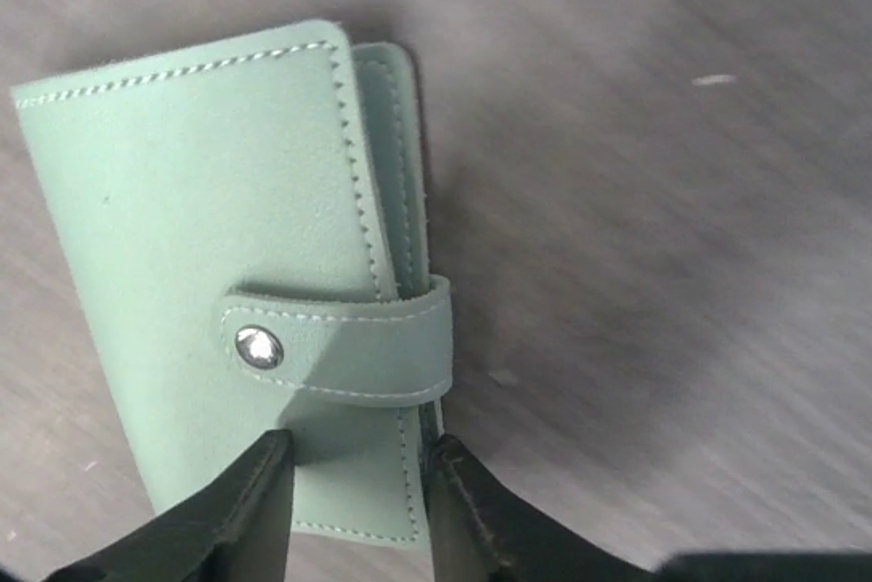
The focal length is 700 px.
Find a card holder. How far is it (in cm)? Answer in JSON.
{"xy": [226, 153], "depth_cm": 12.0}
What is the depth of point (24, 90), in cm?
13.1
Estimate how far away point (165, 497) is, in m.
0.173
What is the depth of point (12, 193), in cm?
16.1
